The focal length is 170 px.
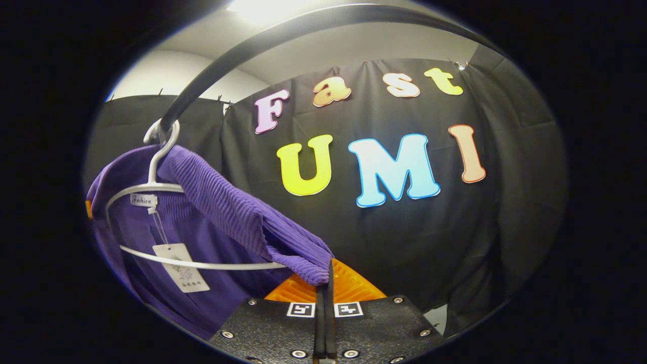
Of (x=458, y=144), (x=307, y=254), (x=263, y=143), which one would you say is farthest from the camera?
(x=263, y=143)

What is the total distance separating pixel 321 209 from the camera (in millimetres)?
705

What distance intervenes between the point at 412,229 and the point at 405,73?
945 mm

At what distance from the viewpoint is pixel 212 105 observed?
97.5 centimetres

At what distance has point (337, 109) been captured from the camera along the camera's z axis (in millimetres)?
750

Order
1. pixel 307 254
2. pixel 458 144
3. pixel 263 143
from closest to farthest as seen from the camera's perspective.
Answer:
pixel 307 254 → pixel 458 144 → pixel 263 143

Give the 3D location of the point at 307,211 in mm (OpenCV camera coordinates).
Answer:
(-83, 131, 729)

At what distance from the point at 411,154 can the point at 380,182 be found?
19.0 cm

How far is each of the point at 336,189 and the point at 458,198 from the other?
1.812ft

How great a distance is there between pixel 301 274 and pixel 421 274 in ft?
2.441

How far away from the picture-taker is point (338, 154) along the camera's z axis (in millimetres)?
716

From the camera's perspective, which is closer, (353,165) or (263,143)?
(353,165)

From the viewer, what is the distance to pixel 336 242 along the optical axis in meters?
0.659

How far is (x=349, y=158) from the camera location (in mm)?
694

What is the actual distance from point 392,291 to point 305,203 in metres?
0.653

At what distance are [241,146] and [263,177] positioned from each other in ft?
1.140

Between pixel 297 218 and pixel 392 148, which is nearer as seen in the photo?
pixel 392 148

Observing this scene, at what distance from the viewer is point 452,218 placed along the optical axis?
1.699ft

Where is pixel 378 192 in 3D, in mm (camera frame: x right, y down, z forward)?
(216, 32, 629)

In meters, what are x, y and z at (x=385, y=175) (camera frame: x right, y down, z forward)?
(0.247, -0.048, 0.626)

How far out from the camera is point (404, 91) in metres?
0.626

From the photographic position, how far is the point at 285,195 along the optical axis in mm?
787

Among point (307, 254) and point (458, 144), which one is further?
point (458, 144)
